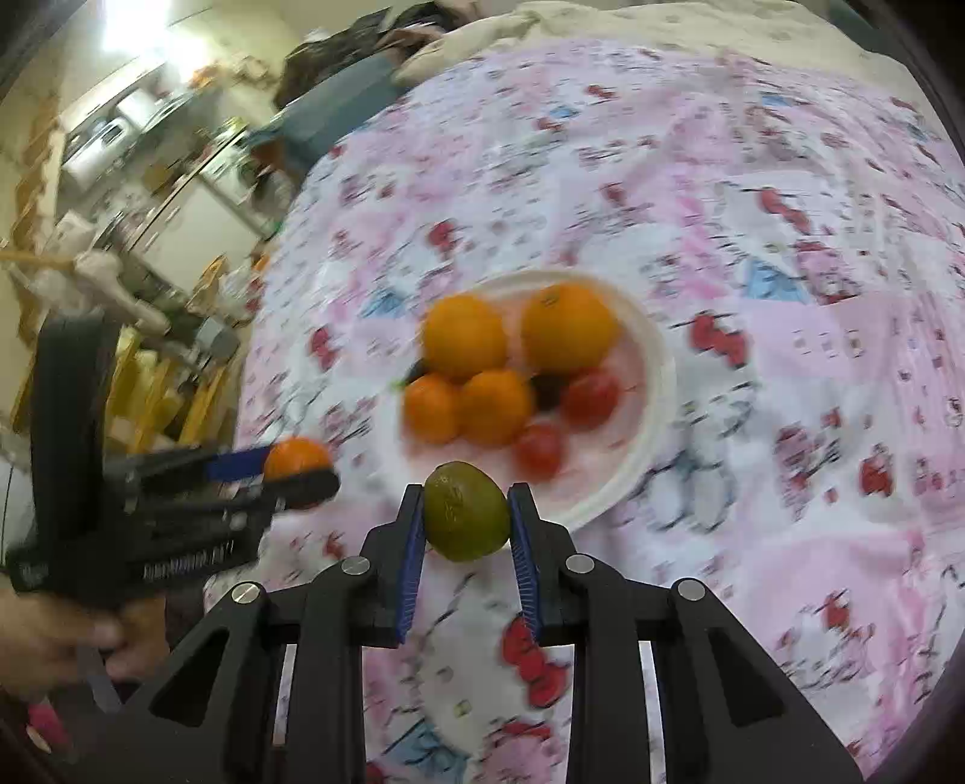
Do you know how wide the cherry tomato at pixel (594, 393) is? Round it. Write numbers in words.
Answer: four centimetres
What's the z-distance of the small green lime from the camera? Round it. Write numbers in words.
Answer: eleven centimetres
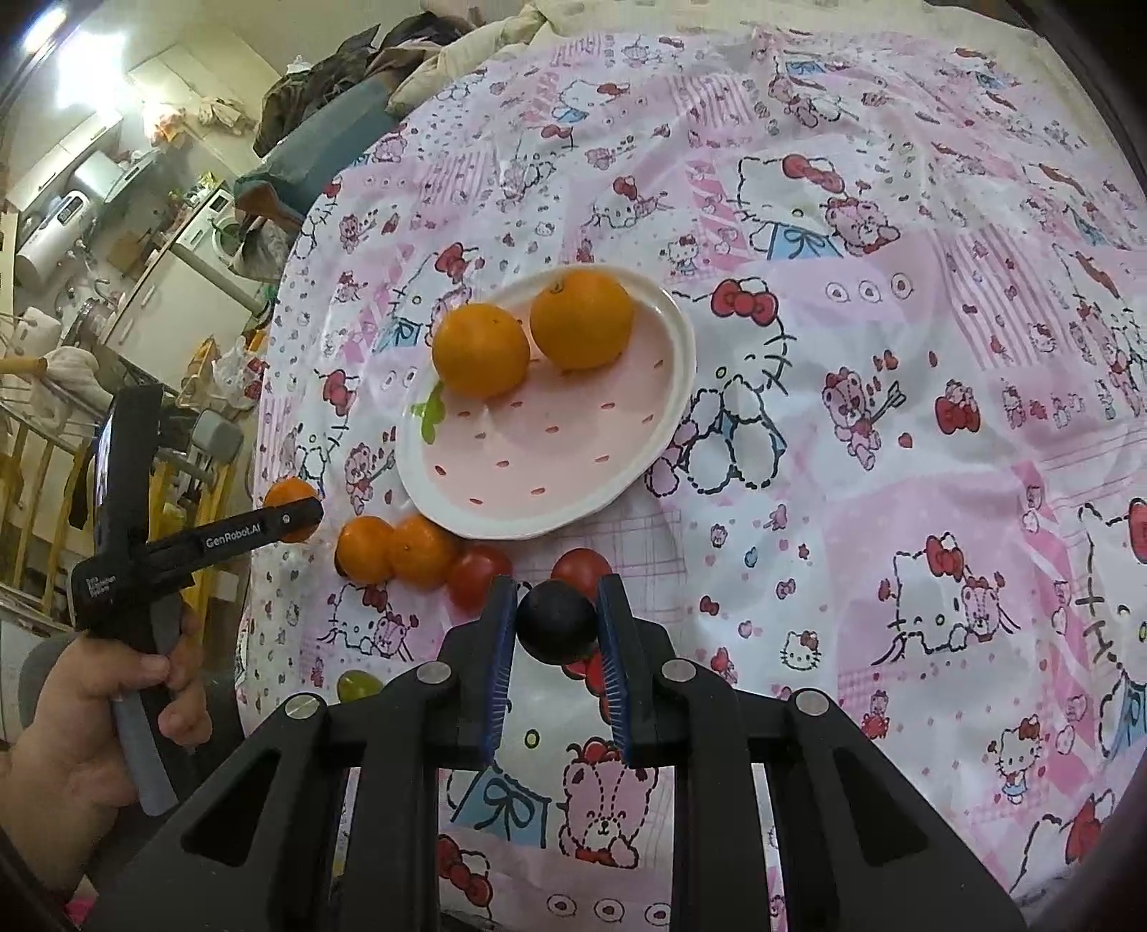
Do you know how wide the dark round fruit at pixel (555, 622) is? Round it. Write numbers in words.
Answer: two centimetres
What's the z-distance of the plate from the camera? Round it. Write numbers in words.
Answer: twenty-seven centimetres
